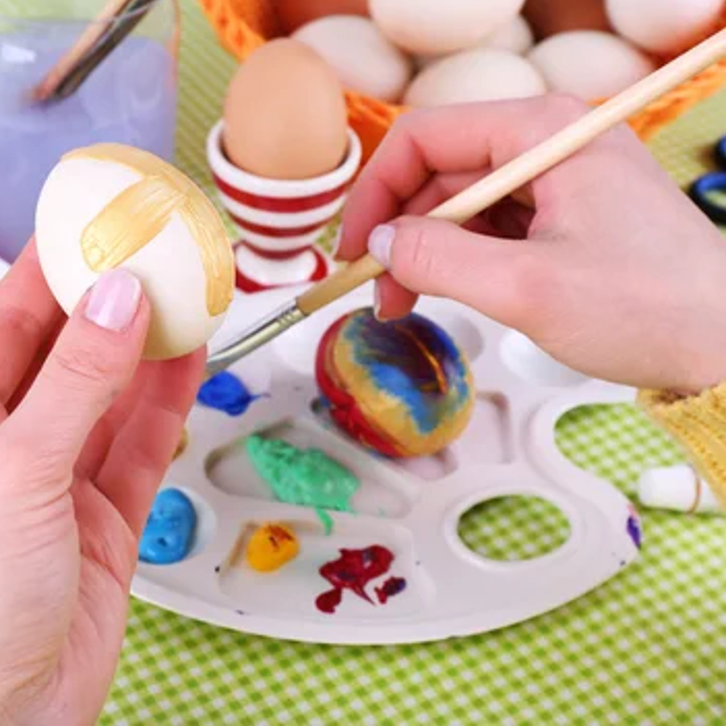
Depth estimate for the plastic cup with purple liquid at (21, 46), please. (in cm) Return JSON.

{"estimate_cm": 64.2}

Range to the paint palette at (389, 499), in cm? Return JSON.

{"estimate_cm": 58.1}

Does the paintbrush at (116, 5) appear deeper in the image than the white egg at (137, 240)? Return JSON.

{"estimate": true}

Let me know the depth of the surface at (491, 139). (in cm) Return JSON.

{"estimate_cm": 54.7}

